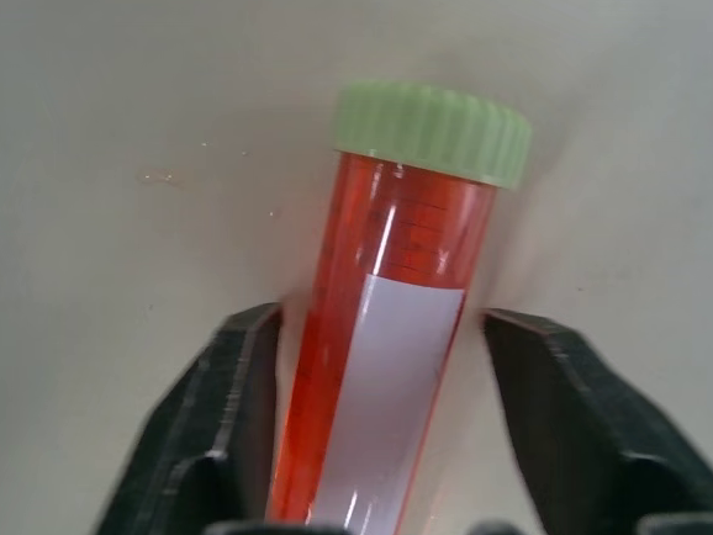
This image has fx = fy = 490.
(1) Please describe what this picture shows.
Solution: The picture shows a red tube with a light green ribbed cap and a blank white label, positioned between two dark gripper fingers above a plain grey surface.
(2) Looking at this photo, what's the depth of the spot at pixel column 350, row 444?
Solution: 3.5 inches.
(3) How far from the camera would you say the spot at pixel column 383, row 252 is?
Solution: 3.3 inches.
(4) Which is nearer in depth, the spot at pixel column 243, row 250 or the red test tube at column 389, row 328?
Solution: The red test tube at column 389, row 328.
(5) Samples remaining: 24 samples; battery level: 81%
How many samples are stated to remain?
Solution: There are 24 samples remaining.
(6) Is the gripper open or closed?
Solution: The gripper is open.
(7) How far is the spot at pixel column 243, row 185 from where the picture was taken?
Solution: 4.2 inches.
